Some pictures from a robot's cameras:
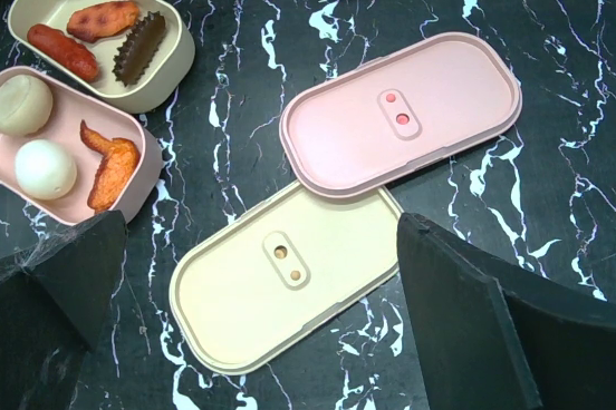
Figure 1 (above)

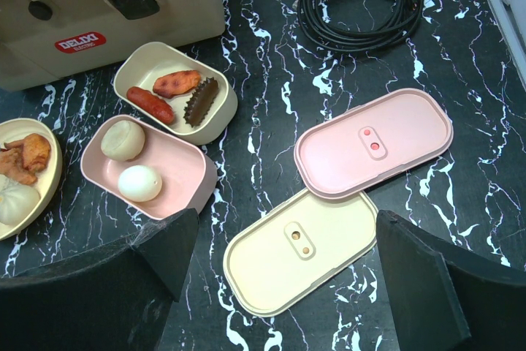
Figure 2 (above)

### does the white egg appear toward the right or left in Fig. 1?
left

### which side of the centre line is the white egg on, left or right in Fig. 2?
left

